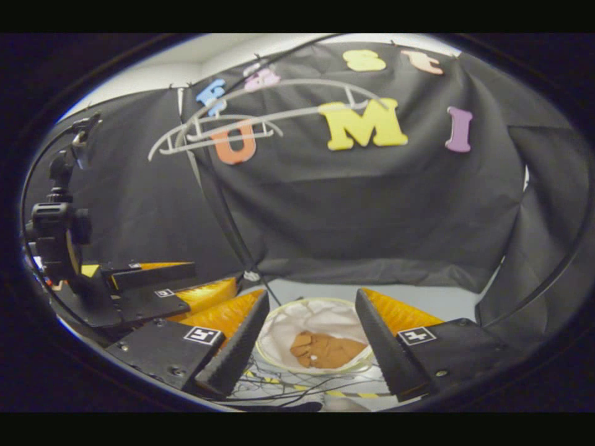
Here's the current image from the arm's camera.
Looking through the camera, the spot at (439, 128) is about 18.1 inches away.
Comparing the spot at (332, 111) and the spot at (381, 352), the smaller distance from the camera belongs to the spot at (381, 352).
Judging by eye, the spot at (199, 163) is 30.2 inches from the camera.
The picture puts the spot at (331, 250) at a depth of 42.1 inches.
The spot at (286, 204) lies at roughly 37.3 inches from the camera.
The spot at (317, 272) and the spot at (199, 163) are 39.3 inches apart.
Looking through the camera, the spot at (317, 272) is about 45.3 inches away.
